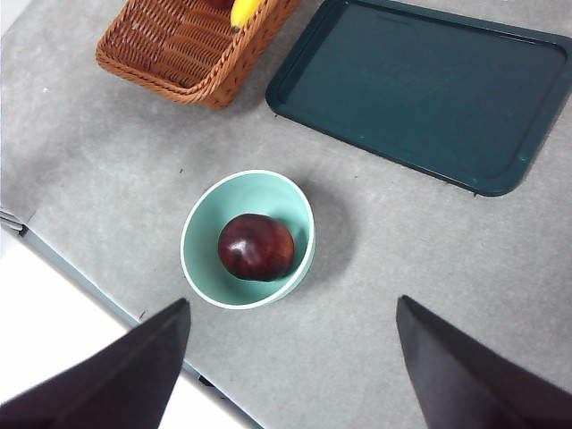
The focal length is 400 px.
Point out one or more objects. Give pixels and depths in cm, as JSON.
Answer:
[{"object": "bowl", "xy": [202, 241], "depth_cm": 35.9}, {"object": "dark flat tray", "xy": [420, 90], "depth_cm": 38.7}]

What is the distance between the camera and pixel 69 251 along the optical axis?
18.18 inches

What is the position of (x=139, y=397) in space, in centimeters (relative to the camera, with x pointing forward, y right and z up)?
(9.0, -3.4, -4.1)

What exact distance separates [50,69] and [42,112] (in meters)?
0.079

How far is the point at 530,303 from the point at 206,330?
271mm

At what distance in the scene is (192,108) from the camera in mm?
481

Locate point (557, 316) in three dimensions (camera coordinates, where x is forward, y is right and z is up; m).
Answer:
(0.291, 0.190, -0.075)

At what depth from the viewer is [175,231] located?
42.7cm

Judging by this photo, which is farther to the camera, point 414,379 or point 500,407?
point 414,379

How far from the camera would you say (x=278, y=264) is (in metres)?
0.333

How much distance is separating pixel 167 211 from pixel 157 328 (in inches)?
13.98

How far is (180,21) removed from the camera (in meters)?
0.525

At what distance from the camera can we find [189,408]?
35.5cm

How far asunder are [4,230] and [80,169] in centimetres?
12.7

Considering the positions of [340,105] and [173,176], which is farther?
[173,176]

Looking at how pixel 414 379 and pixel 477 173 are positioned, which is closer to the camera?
pixel 414 379

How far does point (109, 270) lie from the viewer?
43.4 centimetres

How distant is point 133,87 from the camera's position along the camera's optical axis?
52.7cm
